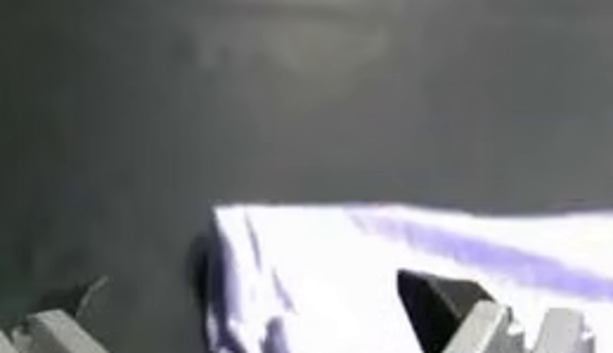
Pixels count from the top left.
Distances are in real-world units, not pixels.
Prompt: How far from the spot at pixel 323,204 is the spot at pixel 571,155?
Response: 12.7 centimetres.

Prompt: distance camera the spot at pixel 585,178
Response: 36.5 centimetres.

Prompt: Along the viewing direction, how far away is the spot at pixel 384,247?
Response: 30.3 centimetres.

